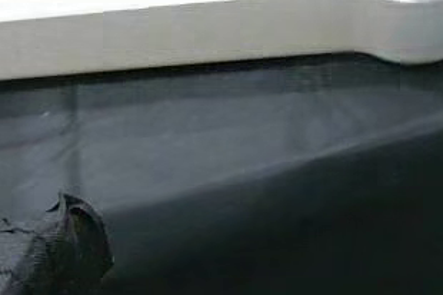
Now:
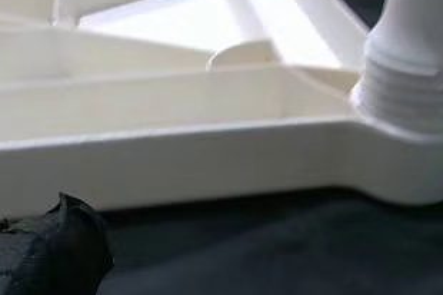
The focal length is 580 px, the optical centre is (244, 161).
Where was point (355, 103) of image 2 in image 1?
out of view
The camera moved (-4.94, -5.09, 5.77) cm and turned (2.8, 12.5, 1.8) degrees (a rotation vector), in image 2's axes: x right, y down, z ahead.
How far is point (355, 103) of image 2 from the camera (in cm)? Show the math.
Same point in image 1: out of view, so can't triangulate
Depth by eye ≈ 22.5 cm
